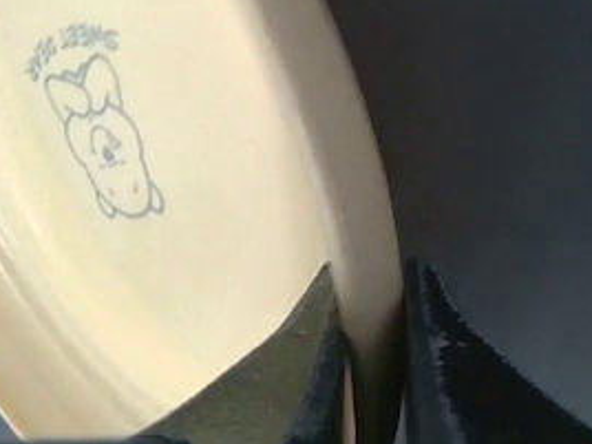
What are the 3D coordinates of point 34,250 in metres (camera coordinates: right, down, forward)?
(-0.064, 0.007, 0.225)

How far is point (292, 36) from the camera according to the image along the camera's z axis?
0.359 ft

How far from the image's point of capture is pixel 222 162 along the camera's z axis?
0.165m

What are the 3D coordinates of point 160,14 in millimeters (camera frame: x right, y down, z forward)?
(-25, -38, 161)

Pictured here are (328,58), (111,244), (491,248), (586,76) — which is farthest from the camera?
(111,244)

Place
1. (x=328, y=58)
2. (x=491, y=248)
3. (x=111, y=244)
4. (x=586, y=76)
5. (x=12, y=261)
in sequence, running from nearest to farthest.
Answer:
(x=328, y=58) < (x=586, y=76) < (x=491, y=248) < (x=111, y=244) < (x=12, y=261)

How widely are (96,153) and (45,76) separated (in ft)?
0.069

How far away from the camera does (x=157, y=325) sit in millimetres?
202

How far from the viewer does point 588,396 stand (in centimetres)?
17.4

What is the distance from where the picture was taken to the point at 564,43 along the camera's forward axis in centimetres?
15.5

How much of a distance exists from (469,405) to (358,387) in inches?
1.44

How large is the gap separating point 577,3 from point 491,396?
9.1 cm

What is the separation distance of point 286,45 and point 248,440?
0.168 feet

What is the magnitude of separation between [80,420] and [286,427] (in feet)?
0.514

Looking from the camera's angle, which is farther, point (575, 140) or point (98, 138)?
point (98, 138)

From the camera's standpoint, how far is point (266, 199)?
0.158 meters

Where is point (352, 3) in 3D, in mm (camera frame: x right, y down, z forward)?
(12, -45, 177)

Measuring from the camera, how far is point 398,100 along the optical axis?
178 mm

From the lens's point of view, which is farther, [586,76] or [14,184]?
[14,184]

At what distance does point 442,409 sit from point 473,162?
0.095m

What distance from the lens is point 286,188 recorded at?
0.153 metres

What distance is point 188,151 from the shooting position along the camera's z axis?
0.563ft

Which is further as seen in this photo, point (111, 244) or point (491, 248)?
point (111, 244)
